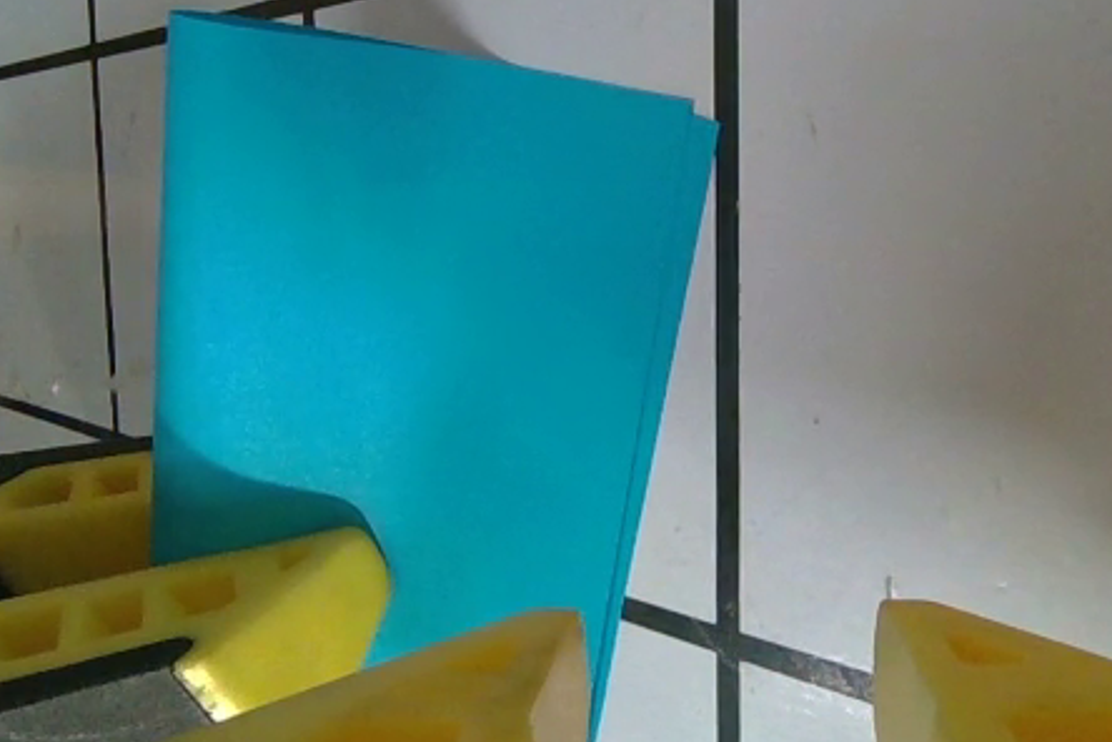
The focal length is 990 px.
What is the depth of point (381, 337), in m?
0.151
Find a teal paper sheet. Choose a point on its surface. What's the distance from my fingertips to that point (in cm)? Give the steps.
Where the fingertips would meet: at (727, 656), depth ≈ 9.3 cm
Teal paper sheet: at (424, 249), depth ≈ 14.6 cm
Forward = object depth − fingertip depth = 14.6 − 9.3 = 5.3 cm
Right of the fingertips ≈ -4.4 cm
Down from the fingertips ≈ -4.1 cm
Distance = √(forward² + right² + down²) = √(5.3² + (-4.4)² + (-4.1)²) = 8.0 cm
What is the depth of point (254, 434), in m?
0.159
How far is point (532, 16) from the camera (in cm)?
15.3
